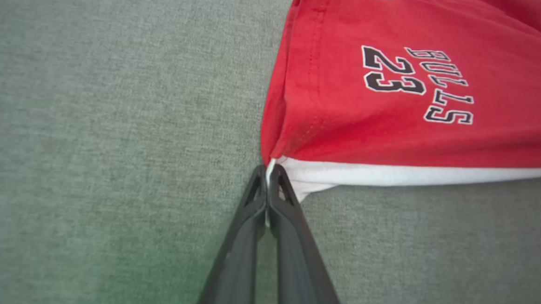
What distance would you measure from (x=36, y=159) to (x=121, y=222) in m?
0.044

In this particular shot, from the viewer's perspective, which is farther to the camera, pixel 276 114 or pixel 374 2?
pixel 374 2

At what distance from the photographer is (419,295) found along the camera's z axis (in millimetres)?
99

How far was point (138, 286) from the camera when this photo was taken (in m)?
0.077

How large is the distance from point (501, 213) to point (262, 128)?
0.139 meters

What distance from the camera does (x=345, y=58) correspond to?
0.136 meters

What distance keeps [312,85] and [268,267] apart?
0.092 metres

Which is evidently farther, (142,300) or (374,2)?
(374,2)

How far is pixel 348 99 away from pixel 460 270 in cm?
10.0

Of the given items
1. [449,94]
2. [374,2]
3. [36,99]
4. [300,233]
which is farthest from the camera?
[374,2]

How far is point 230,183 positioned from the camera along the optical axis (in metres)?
0.096

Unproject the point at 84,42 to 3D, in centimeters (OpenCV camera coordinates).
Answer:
(-9.3, -5.6, 11.0)

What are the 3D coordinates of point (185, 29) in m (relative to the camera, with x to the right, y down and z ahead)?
(-0.047, -0.068, 0.127)

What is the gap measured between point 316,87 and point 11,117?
0.139 m

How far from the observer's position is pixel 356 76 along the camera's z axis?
12.9 centimetres

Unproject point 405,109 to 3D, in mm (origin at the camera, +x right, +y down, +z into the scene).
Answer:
(71, -23, 121)

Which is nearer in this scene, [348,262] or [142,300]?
[142,300]

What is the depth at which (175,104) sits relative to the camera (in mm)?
105

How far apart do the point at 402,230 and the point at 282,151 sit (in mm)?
68

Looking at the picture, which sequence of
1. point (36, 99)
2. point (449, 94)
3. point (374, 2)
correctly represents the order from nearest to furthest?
point (36, 99)
point (449, 94)
point (374, 2)

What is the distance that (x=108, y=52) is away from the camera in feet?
0.360

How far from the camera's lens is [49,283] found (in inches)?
2.79

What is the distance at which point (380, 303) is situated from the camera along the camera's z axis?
0.316 ft
